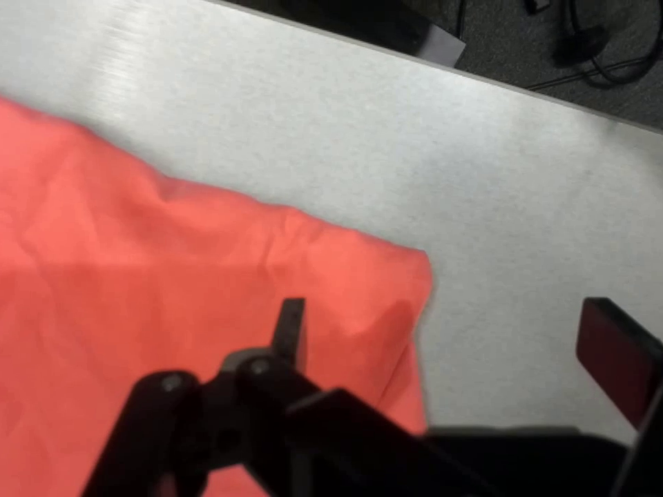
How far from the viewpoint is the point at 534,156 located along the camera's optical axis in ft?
0.884

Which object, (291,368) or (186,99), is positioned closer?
(291,368)

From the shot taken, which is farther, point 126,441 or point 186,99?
point 186,99

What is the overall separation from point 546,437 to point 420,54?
0.896 meters

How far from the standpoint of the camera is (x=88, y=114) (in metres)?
0.266

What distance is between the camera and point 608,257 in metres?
0.281

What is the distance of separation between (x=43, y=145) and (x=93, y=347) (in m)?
0.111

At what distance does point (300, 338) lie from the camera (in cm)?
13.4

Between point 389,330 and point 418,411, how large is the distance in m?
0.055

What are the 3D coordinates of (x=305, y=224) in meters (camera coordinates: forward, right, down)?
(0.277, -0.014, -0.013)

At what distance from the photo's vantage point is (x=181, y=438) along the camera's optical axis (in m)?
0.094

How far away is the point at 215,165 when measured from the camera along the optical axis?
272 millimetres

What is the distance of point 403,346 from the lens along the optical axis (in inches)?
11.15

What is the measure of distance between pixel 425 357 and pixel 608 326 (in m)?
0.163

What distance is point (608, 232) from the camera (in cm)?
27.8

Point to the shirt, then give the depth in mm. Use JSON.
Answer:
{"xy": [70, 290], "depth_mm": 277}

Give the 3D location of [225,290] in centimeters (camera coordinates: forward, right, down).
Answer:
(27.8, -5.8, 2.3)

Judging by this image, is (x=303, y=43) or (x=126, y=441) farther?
(x=303, y=43)
